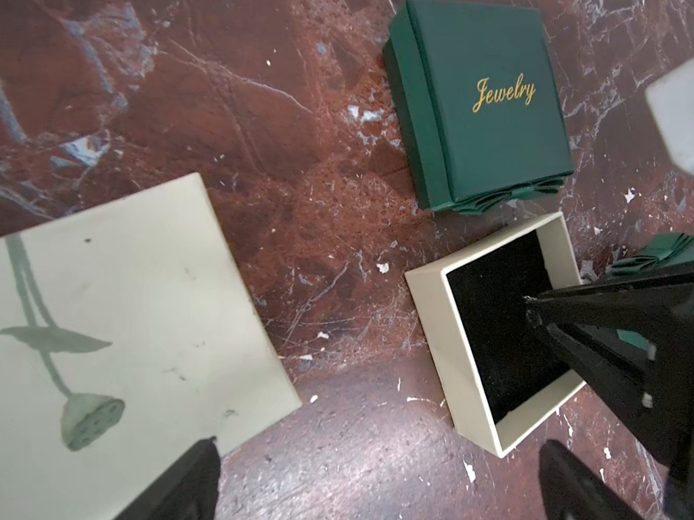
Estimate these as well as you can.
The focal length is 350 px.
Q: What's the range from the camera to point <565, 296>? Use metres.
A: 0.168 m.
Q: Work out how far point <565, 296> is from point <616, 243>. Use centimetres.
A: 11.9 cm.
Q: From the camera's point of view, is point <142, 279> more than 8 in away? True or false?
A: False.
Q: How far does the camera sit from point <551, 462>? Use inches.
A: 3.3 in.
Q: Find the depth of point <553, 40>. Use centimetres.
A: 23.1 cm.
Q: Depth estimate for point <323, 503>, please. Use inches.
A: 6.1 in.
